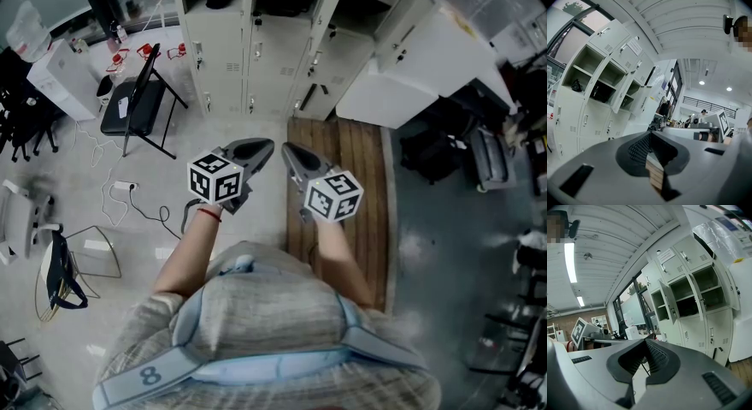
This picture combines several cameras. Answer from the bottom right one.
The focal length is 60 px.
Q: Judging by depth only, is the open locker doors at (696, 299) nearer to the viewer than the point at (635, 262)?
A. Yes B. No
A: A.
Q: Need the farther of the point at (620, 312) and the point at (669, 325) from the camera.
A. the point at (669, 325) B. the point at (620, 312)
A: B.
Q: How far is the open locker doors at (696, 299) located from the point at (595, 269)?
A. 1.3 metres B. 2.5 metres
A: B.
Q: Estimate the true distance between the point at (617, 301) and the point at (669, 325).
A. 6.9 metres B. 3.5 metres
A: B.
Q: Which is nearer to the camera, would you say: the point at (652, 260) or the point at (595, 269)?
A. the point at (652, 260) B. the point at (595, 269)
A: A.
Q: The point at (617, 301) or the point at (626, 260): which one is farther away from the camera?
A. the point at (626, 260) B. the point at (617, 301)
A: B.
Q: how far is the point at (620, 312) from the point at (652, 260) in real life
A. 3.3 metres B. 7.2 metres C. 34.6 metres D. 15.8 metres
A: A.
